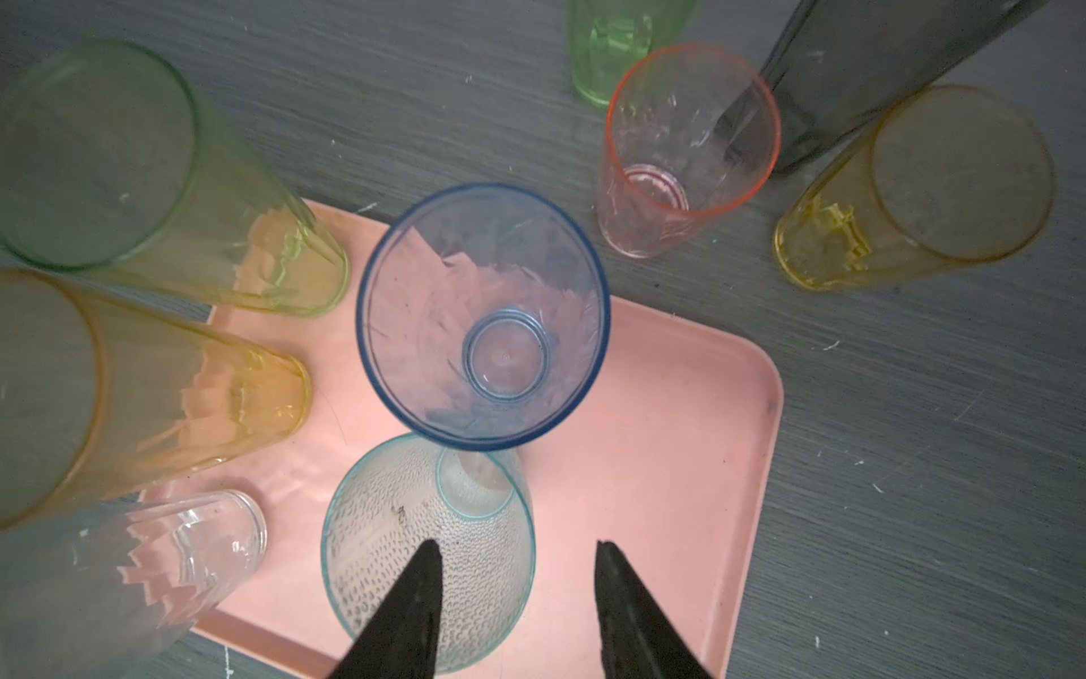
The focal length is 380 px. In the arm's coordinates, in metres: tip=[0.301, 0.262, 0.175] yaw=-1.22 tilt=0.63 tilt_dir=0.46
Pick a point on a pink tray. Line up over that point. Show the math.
Pink tray: pixel (646, 475)
Spot straight below the gripper: (535, 464)
Offset right in the picture ≈ 0.072 m
Offset up in the picture ≈ -0.006 m
Picture right, in the arm's axes = (cos(yaw), sin(yaw)) = (cos(-1.22), sin(-1.22)) = (0.344, -0.939)
Picture up, in the arm's axes = (-sin(yaw), cos(yaw)) = (0.939, 0.344)
Move = offset right × picture right + offset up × picture up = 0.072 × (0.344, -0.939) + (-0.006) × (0.939, 0.344) = (0.019, -0.070) m
Goal = tip + move = (0.301, 0.262) + (0.019, -0.070) = (0.320, 0.192) m
Distance to move = √(0.019² + (-0.070)²) = 0.073 m
Lined up before moving (within 0.02 m)? 0.073 ≥ 0.02, so no
